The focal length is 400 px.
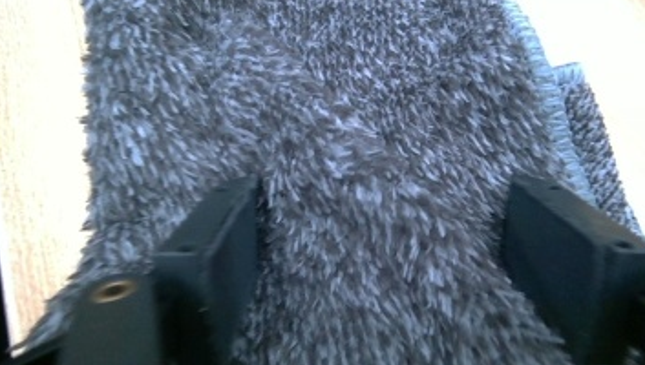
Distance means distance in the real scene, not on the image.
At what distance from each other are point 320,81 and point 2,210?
0.317ft

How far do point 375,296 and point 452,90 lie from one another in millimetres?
55

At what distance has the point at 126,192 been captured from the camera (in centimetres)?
9.7

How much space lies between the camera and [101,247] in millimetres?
92

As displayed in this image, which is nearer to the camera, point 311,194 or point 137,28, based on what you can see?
point 311,194

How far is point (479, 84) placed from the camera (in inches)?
3.82

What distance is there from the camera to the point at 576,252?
6.6 cm

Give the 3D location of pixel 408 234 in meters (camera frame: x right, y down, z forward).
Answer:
(0.018, 0.011, 0.083)

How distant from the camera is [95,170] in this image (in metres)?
0.103

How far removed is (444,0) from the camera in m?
0.115

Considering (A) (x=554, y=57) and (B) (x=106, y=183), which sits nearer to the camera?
(B) (x=106, y=183)

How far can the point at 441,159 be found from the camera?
0.094 meters

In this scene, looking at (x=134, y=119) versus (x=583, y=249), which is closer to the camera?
(x=583, y=249)

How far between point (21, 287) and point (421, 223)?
104mm

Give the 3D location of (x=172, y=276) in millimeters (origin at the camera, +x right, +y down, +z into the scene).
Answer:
(-24, 15, 66)

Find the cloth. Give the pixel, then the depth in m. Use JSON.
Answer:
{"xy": [346, 112], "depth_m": 0.100}

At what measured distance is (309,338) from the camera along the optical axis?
79 millimetres
